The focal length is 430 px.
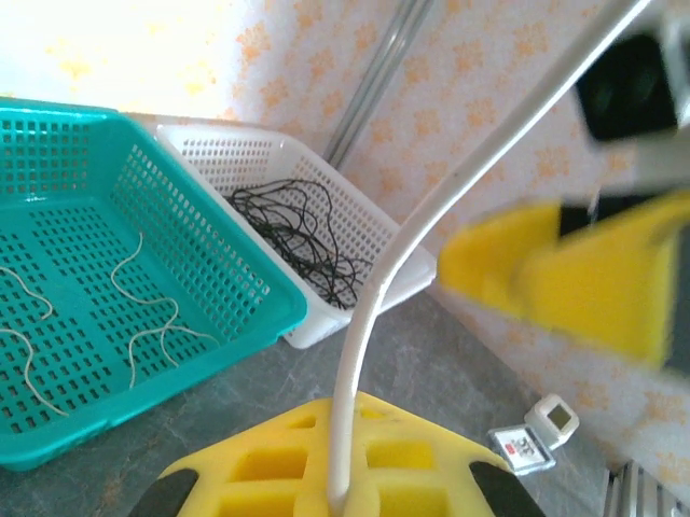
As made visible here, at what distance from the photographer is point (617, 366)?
63.9 centimetres

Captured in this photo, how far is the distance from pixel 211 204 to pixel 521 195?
0.492 m

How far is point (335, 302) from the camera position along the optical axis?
1.909 feet

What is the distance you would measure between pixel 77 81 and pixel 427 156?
542 millimetres

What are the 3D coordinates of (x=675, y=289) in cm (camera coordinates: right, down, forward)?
(8.1, 0.7, 10.2)

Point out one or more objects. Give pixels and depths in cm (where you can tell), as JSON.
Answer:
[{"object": "white cable", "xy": [372, 312]}, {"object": "white basket", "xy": [228, 136], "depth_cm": 60.2}]

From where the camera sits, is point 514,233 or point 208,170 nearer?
point 514,233

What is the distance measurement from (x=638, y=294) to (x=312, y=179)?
608mm

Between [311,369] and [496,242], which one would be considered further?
[311,369]

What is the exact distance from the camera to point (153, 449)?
1.099ft

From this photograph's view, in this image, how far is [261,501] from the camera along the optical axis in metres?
0.060

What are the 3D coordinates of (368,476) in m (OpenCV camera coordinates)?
(0.004, 0.031, 0.060)

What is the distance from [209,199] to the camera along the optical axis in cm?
44.8

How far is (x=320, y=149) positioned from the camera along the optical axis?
2.772 feet

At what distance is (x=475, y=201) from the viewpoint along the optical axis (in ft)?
2.398

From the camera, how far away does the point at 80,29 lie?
0.421m

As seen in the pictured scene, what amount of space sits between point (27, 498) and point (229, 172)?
1.523 ft

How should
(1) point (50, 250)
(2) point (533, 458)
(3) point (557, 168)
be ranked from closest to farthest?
(1) point (50, 250) → (2) point (533, 458) → (3) point (557, 168)
